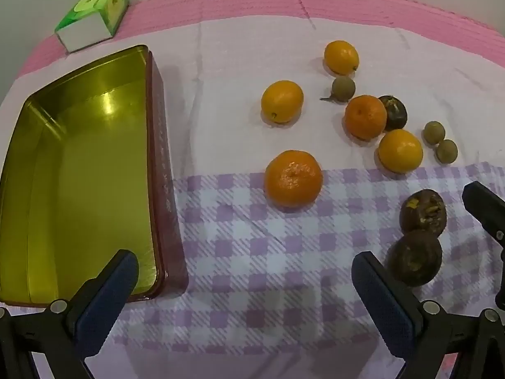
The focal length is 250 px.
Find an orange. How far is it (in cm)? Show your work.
Position in the image: (294, 176)
Edges: (264, 178), (322, 178)
Apparent size = 322 - 264 = 58 px
True size ≈ 4.1 cm
Distance from the camera = focal length × true size / apparent size = 250 × 4.1 / 58 = 17.7 cm
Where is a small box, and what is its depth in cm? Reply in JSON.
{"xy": [95, 18], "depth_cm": 28.4}
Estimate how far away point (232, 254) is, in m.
0.177
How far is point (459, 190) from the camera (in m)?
0.182
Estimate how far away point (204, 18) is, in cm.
31.5
